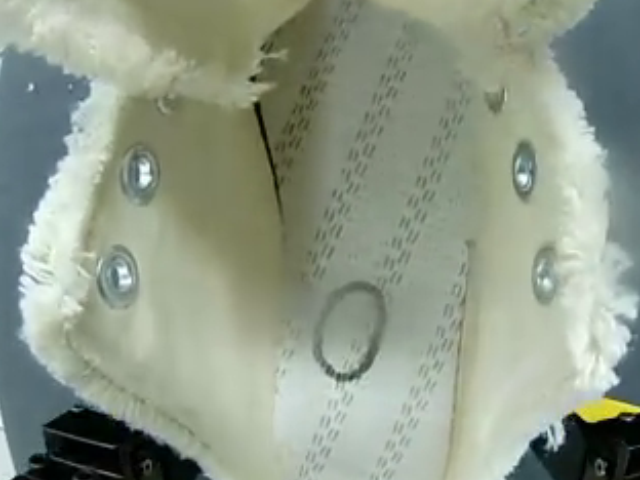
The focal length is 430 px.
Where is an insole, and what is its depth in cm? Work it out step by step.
Position in the image: (368, 105)
Opposite edges: (284, 254), (466, 254)
Size in the image = 466 - 284 = 182 px
Physical size ≈ 6.0 cm
Distance from the camera = focal length · physical size / size in the image = 430 · 6.0 / 182 = 14.2 cm
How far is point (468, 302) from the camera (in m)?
0.141
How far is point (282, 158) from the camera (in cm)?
14.1
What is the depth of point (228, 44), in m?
0.071
